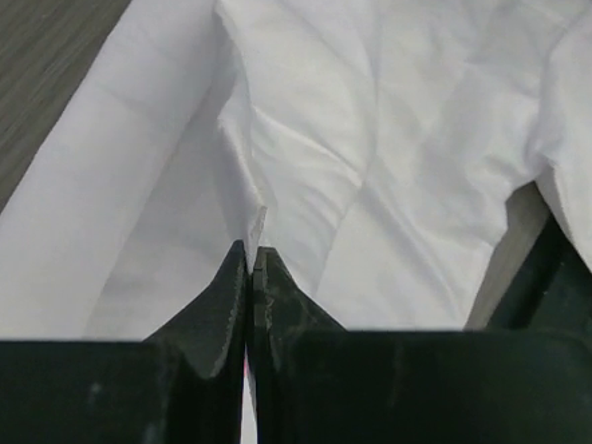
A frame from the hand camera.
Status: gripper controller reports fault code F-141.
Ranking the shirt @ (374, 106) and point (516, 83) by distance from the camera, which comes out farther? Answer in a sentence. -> Between the shirt @ (374, 106) and point (516, 83), the object deeper in the scene is point (516, 83).
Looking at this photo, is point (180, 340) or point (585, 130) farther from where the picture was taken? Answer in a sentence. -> From the camera's viewpoint, the farther of point (180, 340) and point (585, 130) is point (585, 130).
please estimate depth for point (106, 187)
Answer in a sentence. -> The distance between the lens and point (106, 187) is 39.1 centimetres.
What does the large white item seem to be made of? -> Fabric
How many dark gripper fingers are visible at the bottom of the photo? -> Two
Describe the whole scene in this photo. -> A white, wrinkled garment or cloth is spread over a dark greyish surface with a streaky grain. Dark gripper fingers reach in from the bottom edge, and their tips meet at a raised fold in the white material.
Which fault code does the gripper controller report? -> F-141
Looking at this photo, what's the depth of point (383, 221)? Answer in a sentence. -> The estimated depth of point (383, 221) from the camera is 42.1 centimetres.
